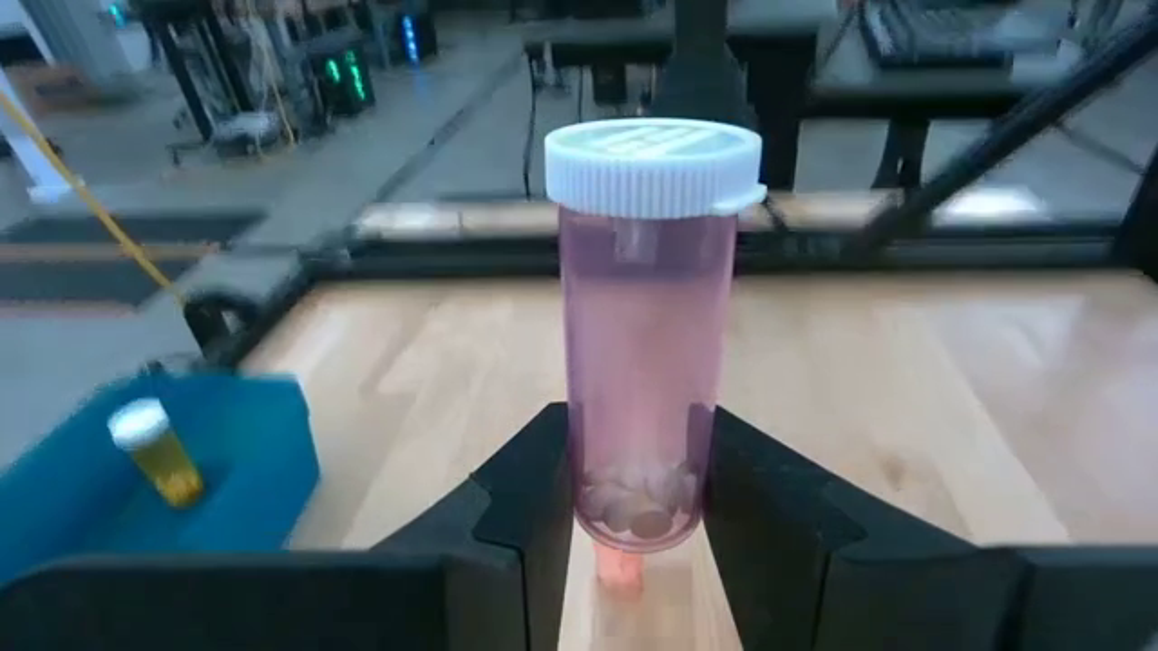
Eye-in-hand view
Input: I'd like the real length of the small bottle located at (147,440), please.
Output: About 6.9 centimetres.
Input: Tell me the distance from the camera to the slim pink-tinted bottle located at (654,187).
Output: About 6.3 centimetres.
